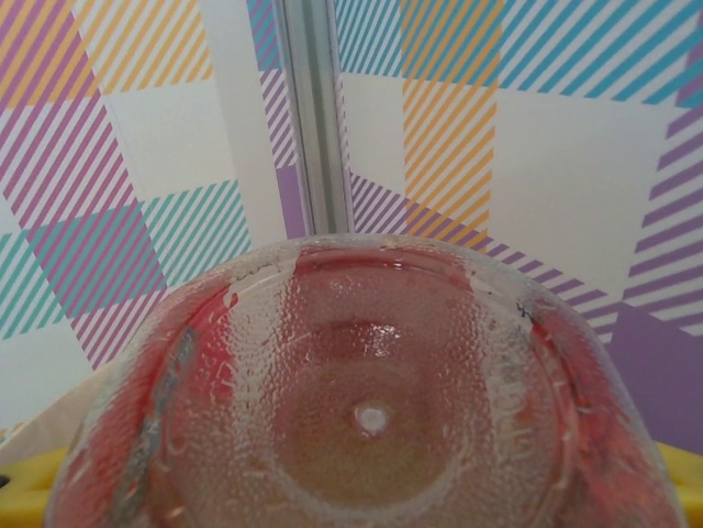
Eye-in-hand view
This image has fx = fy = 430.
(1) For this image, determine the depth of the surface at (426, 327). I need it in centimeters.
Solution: It's 8.1 cm away.
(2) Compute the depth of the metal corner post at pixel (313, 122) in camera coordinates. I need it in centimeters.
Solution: 38.7 cm from the camera.
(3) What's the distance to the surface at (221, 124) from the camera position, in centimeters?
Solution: 37.9 cm from the camera.
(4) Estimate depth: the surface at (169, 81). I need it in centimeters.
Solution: That's 34.6 cm.
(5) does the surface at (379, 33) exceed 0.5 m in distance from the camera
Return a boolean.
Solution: False
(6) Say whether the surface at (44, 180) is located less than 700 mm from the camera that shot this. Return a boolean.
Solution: True
